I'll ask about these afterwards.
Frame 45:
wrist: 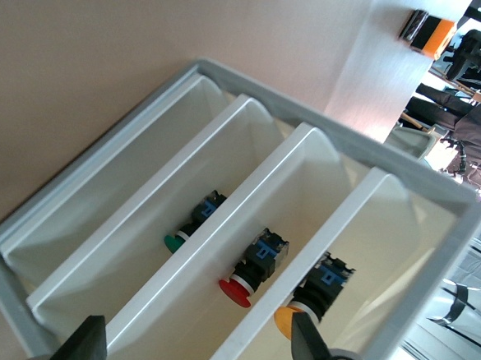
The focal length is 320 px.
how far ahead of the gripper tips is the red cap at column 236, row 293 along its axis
~5.5 inches
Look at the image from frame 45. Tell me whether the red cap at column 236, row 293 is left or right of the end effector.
Right
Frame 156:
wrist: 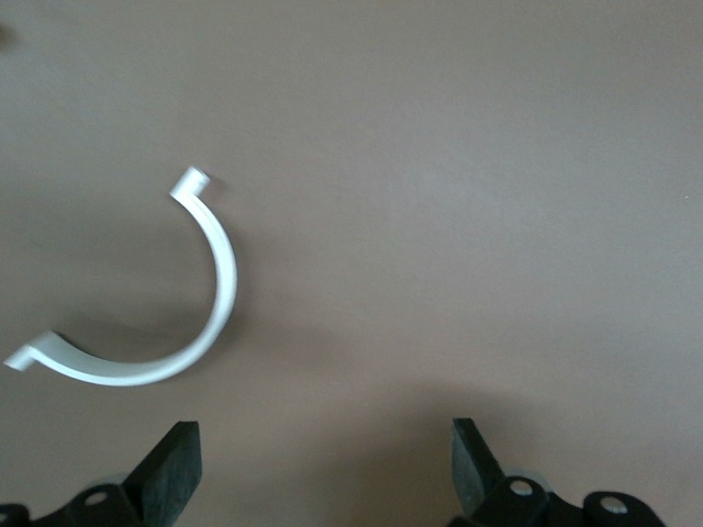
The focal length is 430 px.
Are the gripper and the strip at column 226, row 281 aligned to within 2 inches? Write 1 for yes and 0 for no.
0
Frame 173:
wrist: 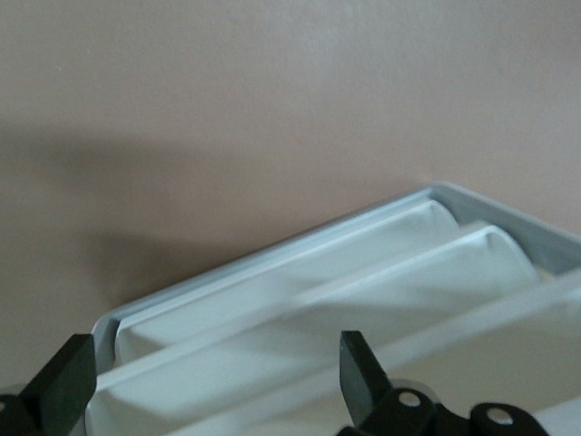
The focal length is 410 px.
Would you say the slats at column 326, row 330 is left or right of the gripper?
Right
